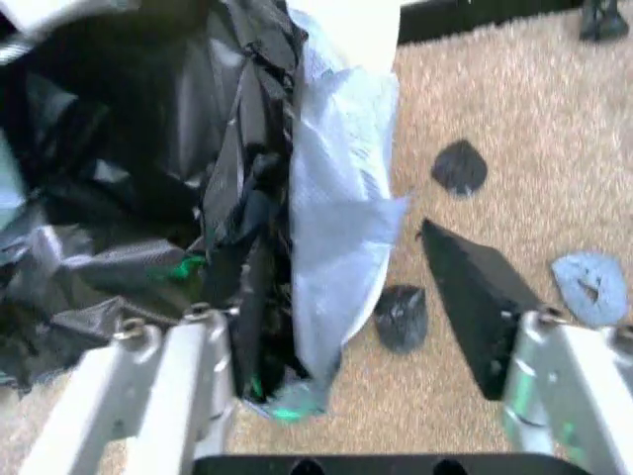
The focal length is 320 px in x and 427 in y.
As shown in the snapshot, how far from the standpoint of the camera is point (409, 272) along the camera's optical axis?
389mm

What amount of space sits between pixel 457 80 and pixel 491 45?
0.065 metres

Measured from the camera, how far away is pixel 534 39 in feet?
1.462

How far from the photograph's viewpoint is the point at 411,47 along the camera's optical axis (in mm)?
505

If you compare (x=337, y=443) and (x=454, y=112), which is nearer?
(x=337, y=443)

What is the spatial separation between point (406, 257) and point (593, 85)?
288 mm

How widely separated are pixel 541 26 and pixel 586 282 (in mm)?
288

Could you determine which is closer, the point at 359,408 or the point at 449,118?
the point at 359,408

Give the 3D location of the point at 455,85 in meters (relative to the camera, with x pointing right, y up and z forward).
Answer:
(0.205, 0.164, 0.459)

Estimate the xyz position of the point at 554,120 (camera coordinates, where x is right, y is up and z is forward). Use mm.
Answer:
(304, 111, 401)

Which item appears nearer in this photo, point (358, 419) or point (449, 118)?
point (358, 419)

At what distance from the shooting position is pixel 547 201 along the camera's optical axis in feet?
1.218

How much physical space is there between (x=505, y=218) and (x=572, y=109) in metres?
0.142

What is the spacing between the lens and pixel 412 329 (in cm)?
36.1

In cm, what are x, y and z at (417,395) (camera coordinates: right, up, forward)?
(11.2, -12.5, 34.1)

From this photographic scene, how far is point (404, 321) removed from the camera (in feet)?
1.197

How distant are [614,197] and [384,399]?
0.305m

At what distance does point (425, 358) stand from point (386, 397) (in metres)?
0.054

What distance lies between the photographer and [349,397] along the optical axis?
1.177 feet

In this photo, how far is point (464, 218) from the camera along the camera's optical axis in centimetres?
39.4

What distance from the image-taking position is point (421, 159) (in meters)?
0.438
